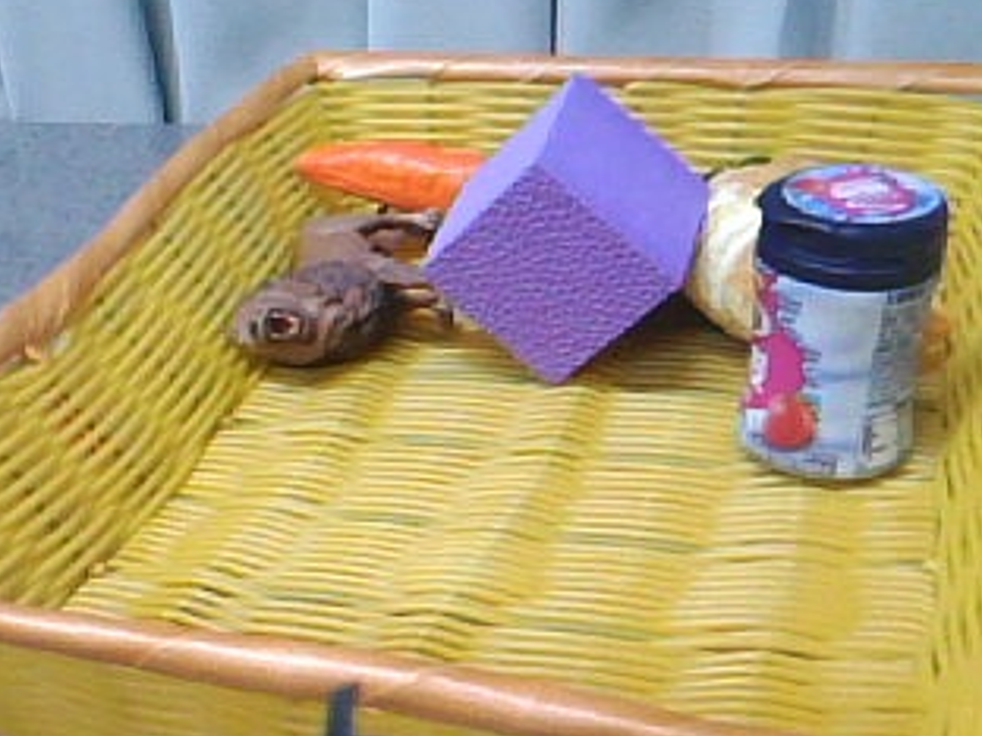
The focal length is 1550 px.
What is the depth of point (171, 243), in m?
0.514
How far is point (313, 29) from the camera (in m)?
0.751
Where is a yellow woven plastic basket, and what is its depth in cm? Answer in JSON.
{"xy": [114, 539], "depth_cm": 43.8}
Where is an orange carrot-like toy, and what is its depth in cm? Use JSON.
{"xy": [401, 171], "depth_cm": 56.2}
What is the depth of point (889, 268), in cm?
40.6
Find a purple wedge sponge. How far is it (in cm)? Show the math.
Pixel: (568, 234)
Edge pixels: (482, 325), (662, 144)
Apparent size = sqrt((662 - 482)^2 + (325 - 144)^2) = 255 px
Actual size ≈ 7.9 cm
Distance = focal length * actual size / apparent size = 1550 * 7.9 / 255 = 48.0 cm
